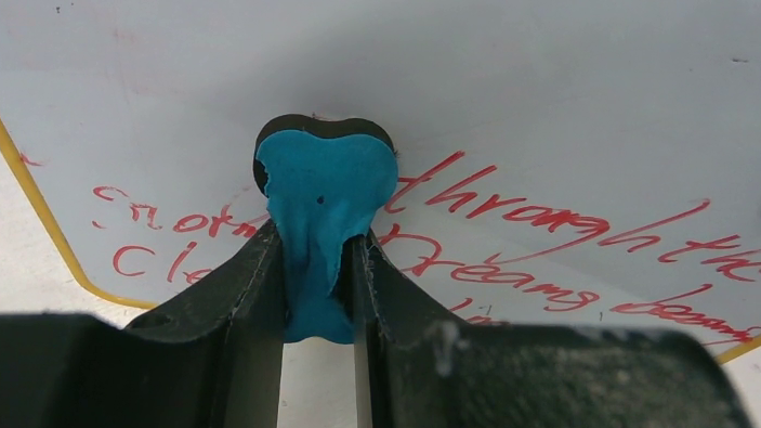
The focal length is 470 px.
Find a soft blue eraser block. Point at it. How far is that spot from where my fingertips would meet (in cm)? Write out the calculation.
Where the fingertips would meet: at (320, 232), depth ≈ 14.9 cm
Soft blue eraser block: at (326, 183), depth ≈ 12.1 cm
Forward = object depth - fingertip depth = 12.1 - 14.9 = -2.8 cm
Right of the fingertips ≈ 0.3 cm
Down from the fingertips ≈ -1.6 cm
Total distance = √(forward² + right² + down²) = √((-2.8)² + 0.3² + (-1.6)²) = 3.2 cm
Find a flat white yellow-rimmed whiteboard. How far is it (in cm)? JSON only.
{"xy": [530, 53], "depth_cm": 11.4}
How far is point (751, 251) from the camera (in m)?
0.16
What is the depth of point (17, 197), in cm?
25.1
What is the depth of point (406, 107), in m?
0.13
